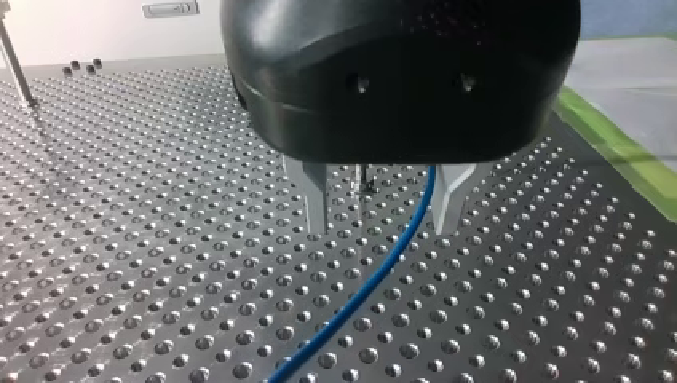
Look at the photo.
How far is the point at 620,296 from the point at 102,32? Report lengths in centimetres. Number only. 115.6
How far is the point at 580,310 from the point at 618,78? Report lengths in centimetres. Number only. 42.0
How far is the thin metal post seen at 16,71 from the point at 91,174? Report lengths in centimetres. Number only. 22.4
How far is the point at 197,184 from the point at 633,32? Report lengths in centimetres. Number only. 79.0
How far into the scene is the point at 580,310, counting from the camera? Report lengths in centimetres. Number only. 25.6
